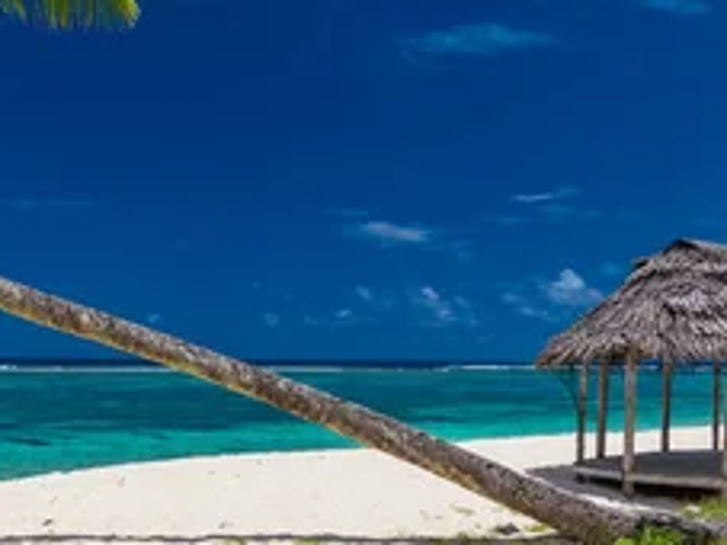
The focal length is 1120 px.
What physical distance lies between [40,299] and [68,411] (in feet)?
91.9

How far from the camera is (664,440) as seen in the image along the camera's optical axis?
18355mm

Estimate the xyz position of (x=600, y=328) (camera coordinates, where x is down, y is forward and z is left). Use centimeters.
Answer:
(66, 1401, -270)

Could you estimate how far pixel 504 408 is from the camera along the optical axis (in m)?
45.4

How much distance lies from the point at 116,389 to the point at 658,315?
142 feet

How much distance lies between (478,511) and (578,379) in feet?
12.5

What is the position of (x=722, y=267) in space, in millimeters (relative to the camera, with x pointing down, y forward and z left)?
(-61, 14129, -4069)

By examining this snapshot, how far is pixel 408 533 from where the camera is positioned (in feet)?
34.0

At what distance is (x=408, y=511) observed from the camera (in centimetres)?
1167

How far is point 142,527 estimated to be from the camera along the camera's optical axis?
33.5 ft

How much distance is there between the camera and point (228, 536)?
9.82m

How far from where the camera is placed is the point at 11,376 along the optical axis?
69.6 meters

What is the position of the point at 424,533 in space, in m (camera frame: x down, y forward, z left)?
(2.35, 10.44, -0.50)

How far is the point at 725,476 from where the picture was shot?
44.5 ft

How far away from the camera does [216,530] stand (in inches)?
401
